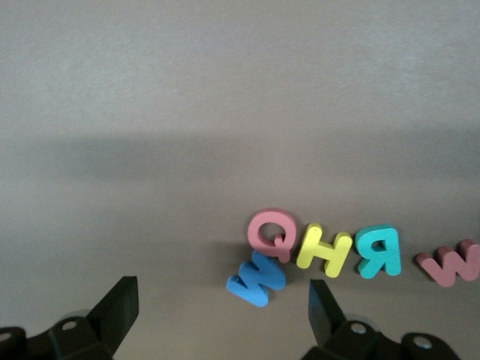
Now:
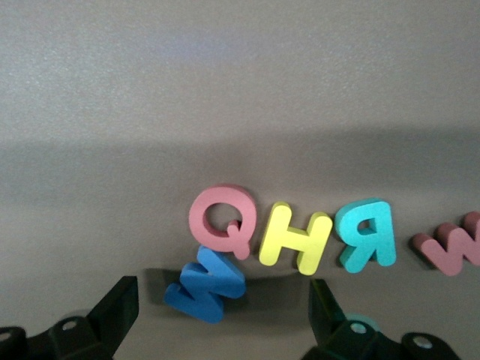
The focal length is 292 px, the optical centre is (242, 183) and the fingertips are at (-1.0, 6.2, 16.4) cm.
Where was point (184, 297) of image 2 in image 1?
[240, 286]
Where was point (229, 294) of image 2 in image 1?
[273, 286]
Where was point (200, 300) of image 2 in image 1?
[252, 289]
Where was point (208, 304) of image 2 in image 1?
[257, 292]
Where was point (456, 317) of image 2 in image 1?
[450, 320]
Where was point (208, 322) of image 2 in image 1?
[257, 305]
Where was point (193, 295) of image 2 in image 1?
[247, 285]
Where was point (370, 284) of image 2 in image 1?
[380, 288]
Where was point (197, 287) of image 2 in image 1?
[250, 280]
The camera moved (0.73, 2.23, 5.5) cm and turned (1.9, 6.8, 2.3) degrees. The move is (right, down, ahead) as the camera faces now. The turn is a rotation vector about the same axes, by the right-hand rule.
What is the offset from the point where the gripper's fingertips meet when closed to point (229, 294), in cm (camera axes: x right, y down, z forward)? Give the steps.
Same point in image 1: (273, 286)
Lens distortion: small
Without the rotation = (273, 286) rotated by (-1.9, -6.8, -2.3) degrees = (243, 296)
Parallax in x = 243 − 229 = 14 px
Pixels from centre = 243 − 242 = 1 px
Depth = (focal length × move right − pixels from centre × move ahead) ÷ parallax = (292 × 0.73 − 1 × 5.5) ÷ 14 = (213.16 − 5.5) ÷ 14 = 207.66 ÷ 14 = 14.8 cm
Right of the camera = (x − centre x) × depth ÷ focal length = (229 − 242) × 14.8 ÷ 292 = -0.7 cm
Down from the camera = (y − centre y) × depth ÷ focal length = (294 − 183) × 14.8 ÷ 292 = 5.6 cm
From the fingertips = (right, down, depth) − fingertips = (-0.7, 5.6, 14.8) − (-1.0, 6.2, 16.4) = (0.3, -0.6, -1.6) cm
Would the fingertips close on that exact spot? yes
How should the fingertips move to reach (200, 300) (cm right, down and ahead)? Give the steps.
Same point in image 1: (252, 289)
Lens distortion: small
Without the rotation = (252, 289) rotated by (-1.9, -6.8, -2.3) degrees = (222, 301)
Parallax in x = 222 − 200 = 22 px
Pixels from centre = 222 − 242 = -20 px
Depth = (focal length × move right − pixels from centre × move ahead) ÷ parallax = (292 × 0.73 − (-20) × 5.5) ÷ 22 = (213.16 − (-110)) ÷ 22 = 323.16 ÷ 22 = 14.7 cm
Right of the camera = (x − centre x) × depth ÷ focal length = (200 − 242) × 14.7 ÷ 292 = -2.1 cm
Down from the camera = (y − centre y) × depth ÷ focal length = (300 − 183) × 14.7 ÷ 292 = 5.9 cm
From the fingertips = (right, down, depth) − fingertips = (-2.1, 5.9, 14.7) − (-1.0, 6.2, 16.4) = (-1.1, -0.3, -1.7) cm
Would the fingertips close on that exact spot? yes
